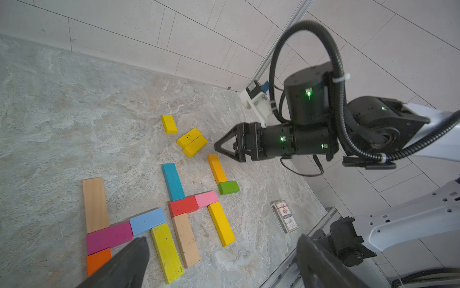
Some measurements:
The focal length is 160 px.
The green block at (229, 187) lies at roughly 446mm from the camera.
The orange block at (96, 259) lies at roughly 234mm from the camera.
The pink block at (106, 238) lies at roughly 252mm from the camera.
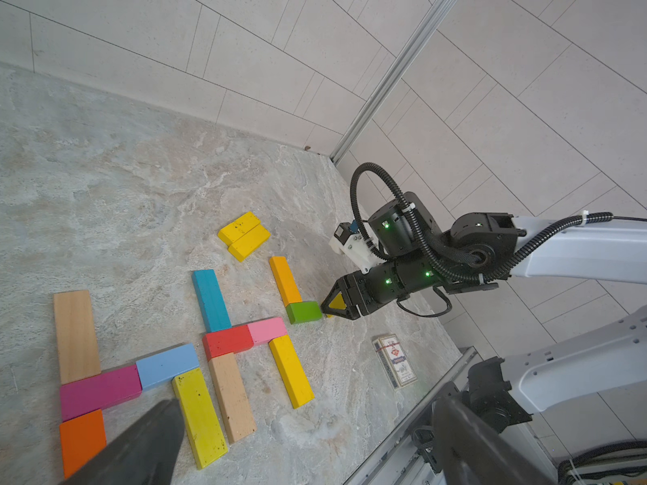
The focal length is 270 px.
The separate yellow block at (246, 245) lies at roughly 462mm from the camera.
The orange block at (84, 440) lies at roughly 229mm from the camera.
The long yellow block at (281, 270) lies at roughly 480mm from the camera.
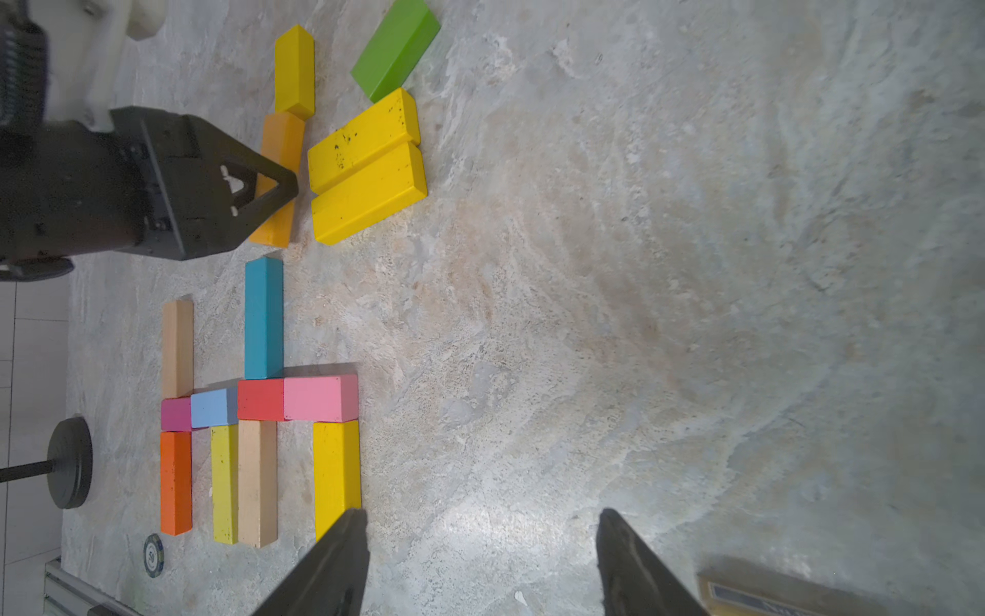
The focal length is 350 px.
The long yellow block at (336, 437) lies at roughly 226mm from the camera.
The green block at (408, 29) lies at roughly 212mm from the camera.
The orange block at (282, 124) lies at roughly 265mm from the camera.
